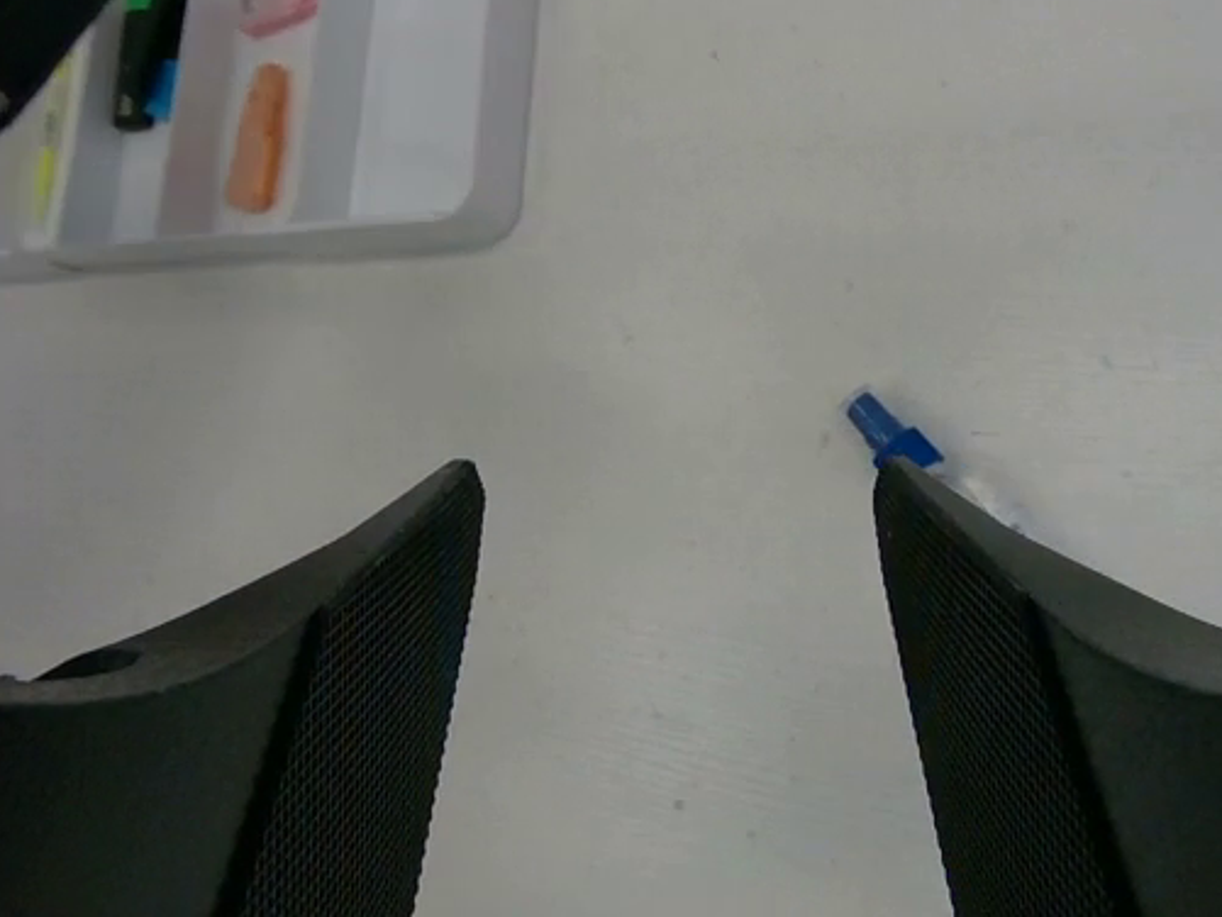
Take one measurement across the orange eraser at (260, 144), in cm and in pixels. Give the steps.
Real size: about 8.6 cm
Endpoints: (247, 211), (276, 65)
Size in the image = sqrt((276 - 247)^2 + (211 - 65)^2) = 149 px
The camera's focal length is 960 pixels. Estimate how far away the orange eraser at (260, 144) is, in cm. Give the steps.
Distance from the camera = focal length * real size / size in the image = 960 * 8.6 / 149 = 55.4 cm
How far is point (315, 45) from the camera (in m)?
0.49
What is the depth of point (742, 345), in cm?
41.6
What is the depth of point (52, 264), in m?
0.57
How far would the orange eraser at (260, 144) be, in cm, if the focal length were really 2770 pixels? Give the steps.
Distance from the camera = focal length * real size / size in the image = 2770 * 8.6 / 149 = 159.9 cm
